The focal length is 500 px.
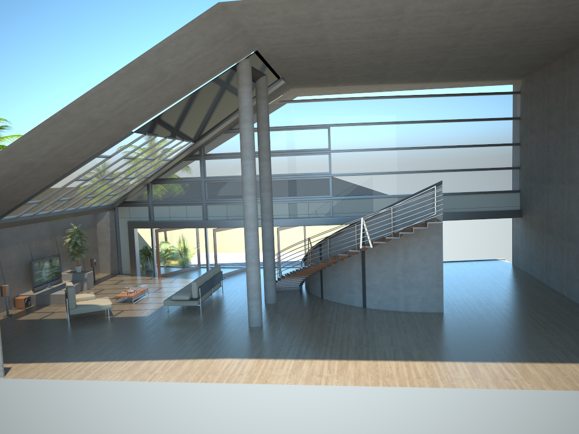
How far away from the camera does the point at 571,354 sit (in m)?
10.5

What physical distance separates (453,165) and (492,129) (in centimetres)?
202

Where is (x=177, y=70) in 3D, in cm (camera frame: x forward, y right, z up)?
(1099, -245, 322)

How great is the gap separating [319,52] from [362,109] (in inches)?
232

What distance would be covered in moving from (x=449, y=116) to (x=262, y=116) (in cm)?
789

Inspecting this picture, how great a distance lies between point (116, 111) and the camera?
11.3 m

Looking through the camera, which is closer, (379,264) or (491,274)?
(379,264)

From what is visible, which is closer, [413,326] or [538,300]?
[413,326]

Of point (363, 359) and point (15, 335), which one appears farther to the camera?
point (15, 335)

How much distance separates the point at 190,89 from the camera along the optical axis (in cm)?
1260

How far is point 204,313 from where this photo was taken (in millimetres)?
14635

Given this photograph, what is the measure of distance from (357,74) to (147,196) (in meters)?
9.79

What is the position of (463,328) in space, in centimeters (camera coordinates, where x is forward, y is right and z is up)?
(1246, 432, -276)

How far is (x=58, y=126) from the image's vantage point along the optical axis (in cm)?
1034

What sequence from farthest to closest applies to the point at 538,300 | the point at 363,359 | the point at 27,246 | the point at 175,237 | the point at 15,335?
the point at 175,237 → the point at 27,246 → the point at 538,300 → the point at 15,335 → the point at 363,359

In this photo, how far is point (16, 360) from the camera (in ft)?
37.3

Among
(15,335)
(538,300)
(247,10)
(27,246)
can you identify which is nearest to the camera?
(247,10)

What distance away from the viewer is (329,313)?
14.1 m

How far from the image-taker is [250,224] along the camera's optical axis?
42.6 feet

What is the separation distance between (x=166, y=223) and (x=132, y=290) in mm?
3745

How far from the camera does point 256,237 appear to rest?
42.9 ft

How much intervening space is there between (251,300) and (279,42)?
257 inches

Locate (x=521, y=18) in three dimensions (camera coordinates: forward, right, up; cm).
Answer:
(1076, 498, 427)
